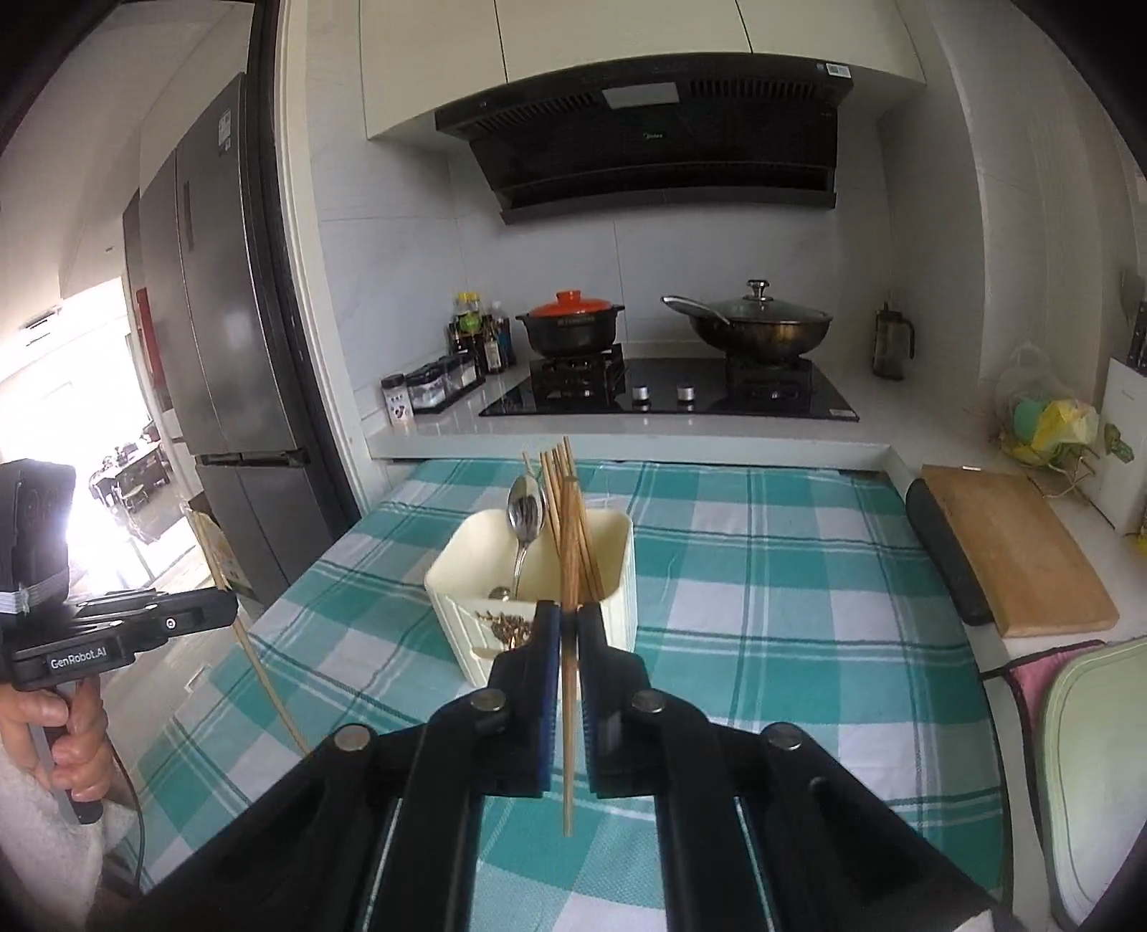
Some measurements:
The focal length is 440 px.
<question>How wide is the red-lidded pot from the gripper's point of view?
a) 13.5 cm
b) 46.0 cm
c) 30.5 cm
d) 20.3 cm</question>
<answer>d</answer>
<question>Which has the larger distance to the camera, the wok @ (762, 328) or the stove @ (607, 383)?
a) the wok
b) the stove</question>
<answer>b</answer>
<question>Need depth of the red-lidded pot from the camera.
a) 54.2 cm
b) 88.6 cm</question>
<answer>b</answer>
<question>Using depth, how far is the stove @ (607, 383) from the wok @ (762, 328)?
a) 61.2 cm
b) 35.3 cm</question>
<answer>b</answer>
